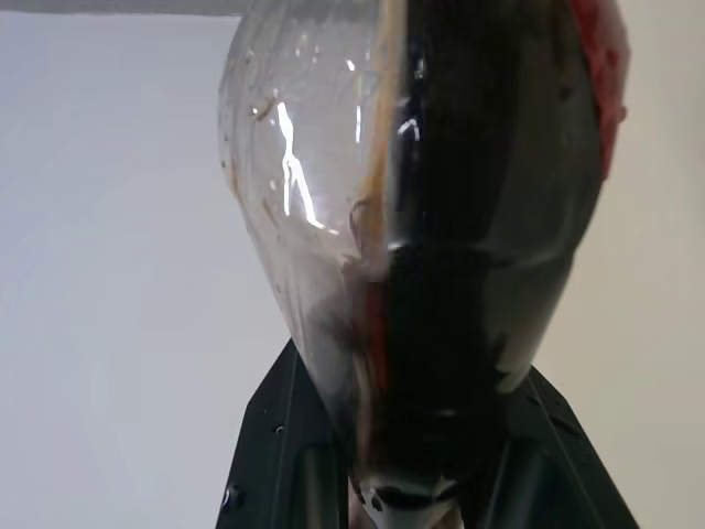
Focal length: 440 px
What's the range from the camera to the spot at (506, 440), in millimetres?
about 64mm
how far away is the spot at (528, 439) from the camera in this shot
(in millimetres)
about 63mm
What is the distance between the camera and the spot at (232, 475), in millimetres?
about 55mm
How far would I have to move to get from the spot at (353, 455) to the spot at (327, 407) in a straight line, in millimetres?
about 8mm
the spot at (353, 455) further than 100mm from cam
no
Judge whether the spot at (327, 407) lies more than 27mm away from the camera.
yes
